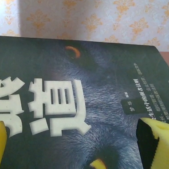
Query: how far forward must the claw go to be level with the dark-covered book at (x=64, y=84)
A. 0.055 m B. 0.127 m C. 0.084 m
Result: A.
